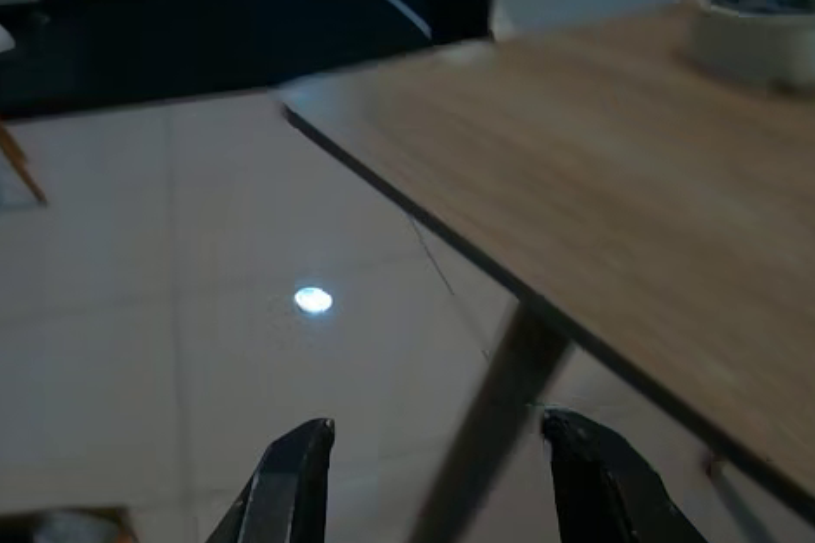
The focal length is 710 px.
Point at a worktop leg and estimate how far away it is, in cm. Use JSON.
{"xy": [529, 353], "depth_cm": 43.1}
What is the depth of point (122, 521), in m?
0.80
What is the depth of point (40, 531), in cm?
77.4
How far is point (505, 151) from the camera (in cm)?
32.0
